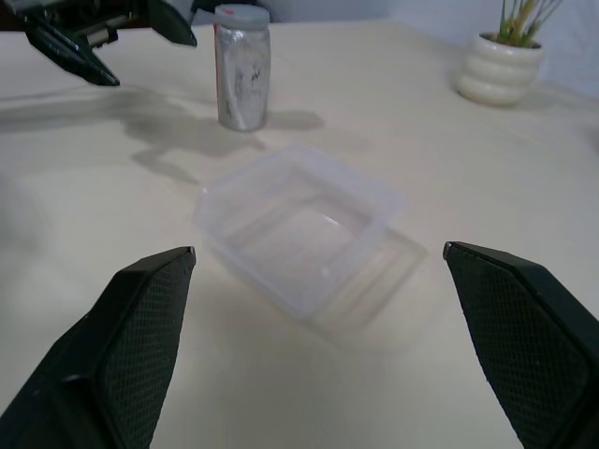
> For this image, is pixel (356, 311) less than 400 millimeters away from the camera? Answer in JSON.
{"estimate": true}
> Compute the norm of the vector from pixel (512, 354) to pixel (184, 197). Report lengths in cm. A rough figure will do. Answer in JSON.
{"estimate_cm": 28}
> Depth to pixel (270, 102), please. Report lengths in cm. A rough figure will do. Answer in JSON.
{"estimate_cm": 48}
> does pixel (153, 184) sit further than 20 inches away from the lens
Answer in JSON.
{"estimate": false}
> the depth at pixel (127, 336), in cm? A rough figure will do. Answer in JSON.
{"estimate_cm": 6}
